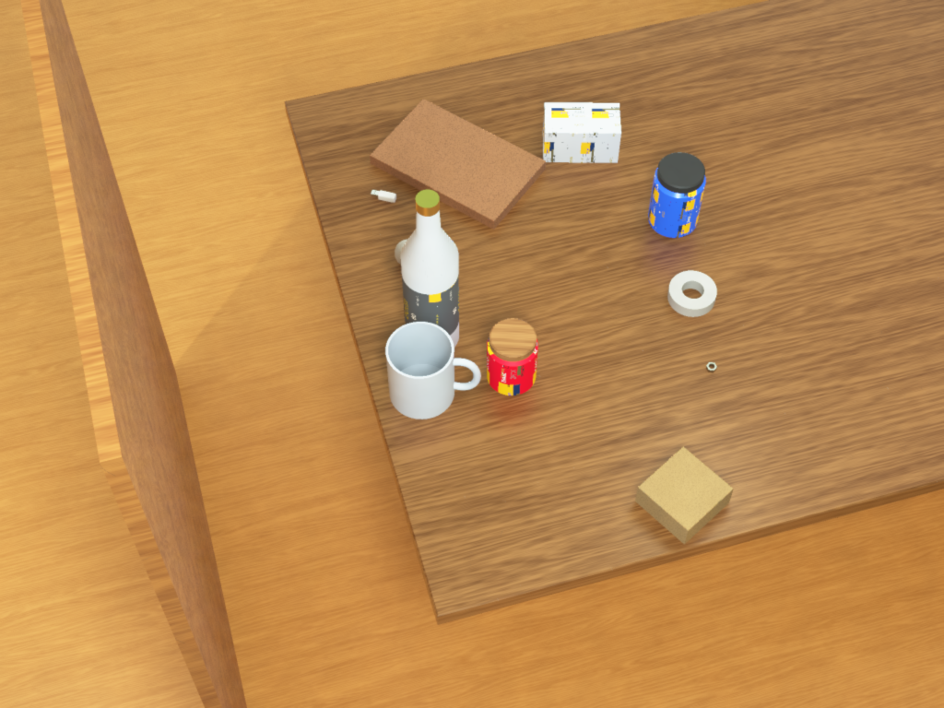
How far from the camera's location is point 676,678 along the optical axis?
99.37 inches

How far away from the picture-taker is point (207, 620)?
2.000m

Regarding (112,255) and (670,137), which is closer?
(112,255)

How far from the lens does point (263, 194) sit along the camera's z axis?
3.116 meters

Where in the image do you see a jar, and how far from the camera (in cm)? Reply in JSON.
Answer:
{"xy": [677, 194], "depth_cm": 209.7}

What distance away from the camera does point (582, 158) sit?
225.1 cm

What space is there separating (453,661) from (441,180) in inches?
33.76

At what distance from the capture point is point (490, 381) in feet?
6.623

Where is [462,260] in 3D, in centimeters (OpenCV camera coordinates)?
(-1.4, -13.7, 215.7)

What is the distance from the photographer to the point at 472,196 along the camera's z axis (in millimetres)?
2196

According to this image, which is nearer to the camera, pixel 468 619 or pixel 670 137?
pixel 670 137

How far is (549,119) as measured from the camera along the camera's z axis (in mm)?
2218

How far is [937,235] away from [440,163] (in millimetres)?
749

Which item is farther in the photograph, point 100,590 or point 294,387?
point 294,387

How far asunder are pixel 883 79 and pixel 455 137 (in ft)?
2.297

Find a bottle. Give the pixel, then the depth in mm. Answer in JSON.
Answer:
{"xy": [430, 270], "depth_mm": 1902}

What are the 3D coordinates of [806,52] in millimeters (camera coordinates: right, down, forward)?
(544, -491, 2392)

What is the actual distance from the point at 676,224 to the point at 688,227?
0.023 metres

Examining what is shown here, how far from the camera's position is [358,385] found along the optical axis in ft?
9.354
